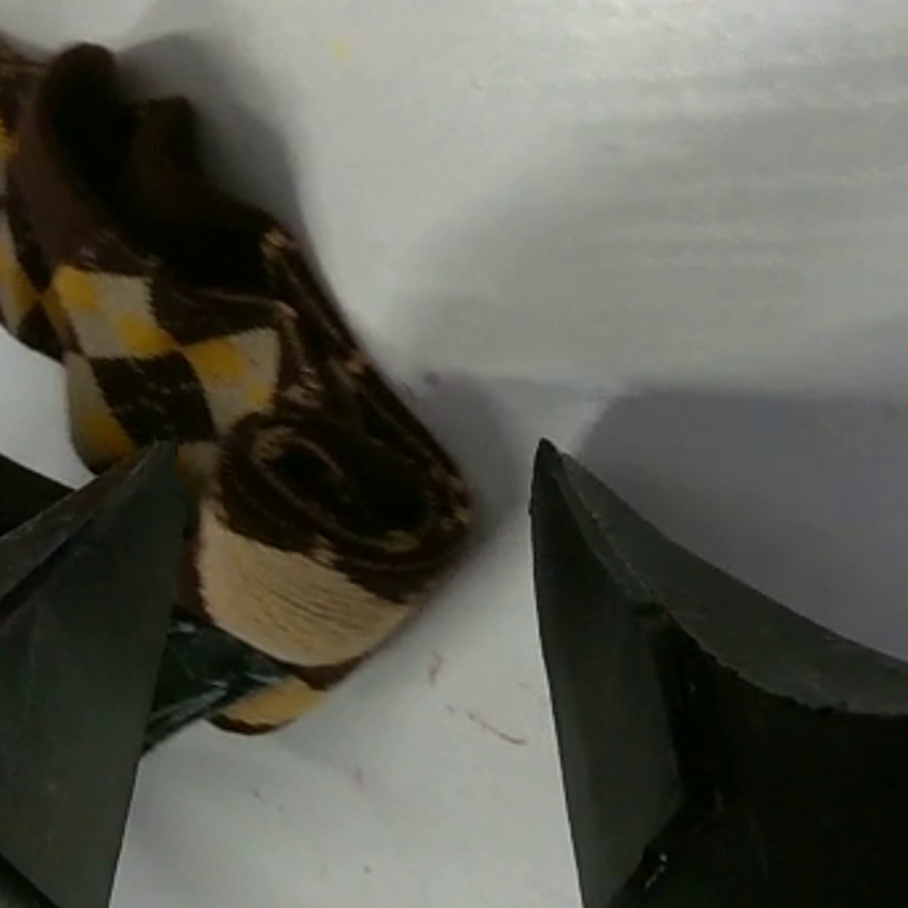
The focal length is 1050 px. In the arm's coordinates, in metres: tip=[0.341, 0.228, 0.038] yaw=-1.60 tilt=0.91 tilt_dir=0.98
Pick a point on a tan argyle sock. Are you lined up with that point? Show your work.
Tan argyle sock: at (46, 197)
Spot straight below the gripper: (474, 417)
Offset right in the image ≈ -0.073 m
Offset up in the image ≈ 0.027 m
Image right, in the arm's axes = (cos(yaw), sin(yaw)) = (cos(-1.60), sin(-1.60)) = (-0.029, -1.000)
Image up, in the arm's axes = (-sin(yaw), cos(yaw)) = (1.000, -0.029)
Move = offset right × image right + offset up × image up = -0.073 × (-0.029, -1.000) + 0.027 × (1.000, -0.029) = (0.029, 0.072) m
New position = tip + move = (0.341, 0.228) + (0.029, 0.072) = (0.370, 0.300) m
Distance to move = √(0.029² + 0.072²) = 0.078 m
Lined up (within 0.02 m)? 0.078 ≥ 0.02, so no
